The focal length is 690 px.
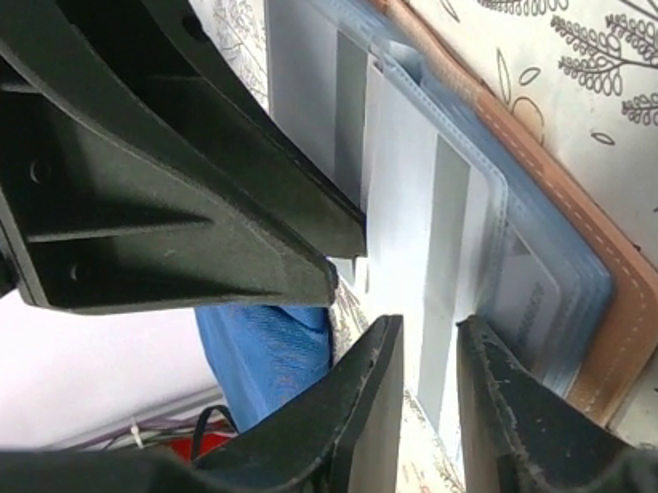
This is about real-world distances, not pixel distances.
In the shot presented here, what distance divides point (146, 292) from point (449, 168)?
0.10 m

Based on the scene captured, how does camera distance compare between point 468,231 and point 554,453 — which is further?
point 468,231

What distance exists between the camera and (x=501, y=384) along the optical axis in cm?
9.7

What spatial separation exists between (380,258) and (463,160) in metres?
0.06

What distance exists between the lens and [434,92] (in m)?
0.15

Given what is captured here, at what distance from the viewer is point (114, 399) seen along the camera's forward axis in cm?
81.5

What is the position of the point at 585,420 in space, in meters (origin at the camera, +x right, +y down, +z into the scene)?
(0.032, 0.022, 0.082)

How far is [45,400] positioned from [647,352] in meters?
0.76

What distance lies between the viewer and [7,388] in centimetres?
73.3

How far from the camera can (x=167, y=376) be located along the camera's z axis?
0.83m

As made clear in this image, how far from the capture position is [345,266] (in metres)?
0.22

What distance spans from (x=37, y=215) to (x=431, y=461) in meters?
0.14

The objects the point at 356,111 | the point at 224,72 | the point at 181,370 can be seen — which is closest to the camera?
the point at 356,111

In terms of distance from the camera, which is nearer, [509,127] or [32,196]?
[509,127]

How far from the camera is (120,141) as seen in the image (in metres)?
0.17

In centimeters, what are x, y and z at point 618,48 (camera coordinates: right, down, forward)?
(4.4, -3.0, 9.9)

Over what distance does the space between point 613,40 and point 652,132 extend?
1.5 centimetres

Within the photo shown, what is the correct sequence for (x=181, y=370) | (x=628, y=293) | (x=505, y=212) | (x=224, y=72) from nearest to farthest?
(x=628, y=293) → (x=505, y=212) → (x=224, y=72) → (x=181, y=370)

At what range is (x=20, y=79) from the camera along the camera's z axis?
173 millimetres

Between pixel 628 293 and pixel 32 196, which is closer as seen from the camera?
pixel 628 293

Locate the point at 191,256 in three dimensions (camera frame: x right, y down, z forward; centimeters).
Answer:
(-3.5, 0.3, 19.0)

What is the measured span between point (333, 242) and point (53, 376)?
632 mm

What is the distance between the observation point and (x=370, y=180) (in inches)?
7.21
